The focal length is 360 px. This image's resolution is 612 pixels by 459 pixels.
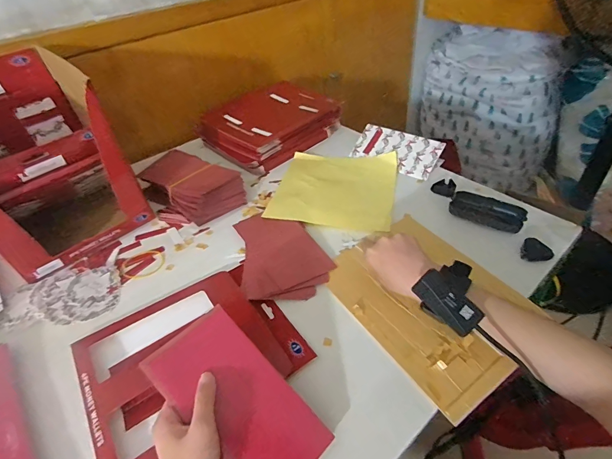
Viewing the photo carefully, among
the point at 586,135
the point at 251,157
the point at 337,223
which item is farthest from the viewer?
the point at 586,135

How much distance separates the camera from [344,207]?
0.612 metres

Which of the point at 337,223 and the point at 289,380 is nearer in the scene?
the point at 289,380

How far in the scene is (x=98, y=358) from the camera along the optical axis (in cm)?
44.6

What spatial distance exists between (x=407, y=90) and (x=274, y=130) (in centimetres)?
86.5

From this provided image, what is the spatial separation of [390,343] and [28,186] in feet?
1.717

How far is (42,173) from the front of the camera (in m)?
0.510

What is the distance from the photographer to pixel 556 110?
1191mm

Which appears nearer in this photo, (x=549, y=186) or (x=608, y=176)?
(x=608, y=176)

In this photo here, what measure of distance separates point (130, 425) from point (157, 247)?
0.276 metres

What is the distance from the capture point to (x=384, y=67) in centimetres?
135.1

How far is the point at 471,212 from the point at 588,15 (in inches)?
20.81

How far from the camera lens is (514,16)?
1161mm

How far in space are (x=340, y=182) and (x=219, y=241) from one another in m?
0.237

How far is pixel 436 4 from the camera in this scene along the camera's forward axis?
129.5cm

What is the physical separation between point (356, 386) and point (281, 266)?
0.663 ft

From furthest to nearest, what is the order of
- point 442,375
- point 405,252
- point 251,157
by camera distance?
1. point 251,157
2. point 405,252
3. point 442,375

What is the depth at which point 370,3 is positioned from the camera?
1179 mm

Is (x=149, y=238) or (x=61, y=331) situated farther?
(x=149, y=238)

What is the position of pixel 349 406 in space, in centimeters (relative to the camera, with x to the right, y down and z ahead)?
(4.7, 18.8, 38.1)

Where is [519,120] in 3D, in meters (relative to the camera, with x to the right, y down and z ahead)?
(0.754, -0.385, 1.238)

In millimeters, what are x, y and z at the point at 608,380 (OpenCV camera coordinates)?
(282, 140, 323)

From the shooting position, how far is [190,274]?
55.3 cm
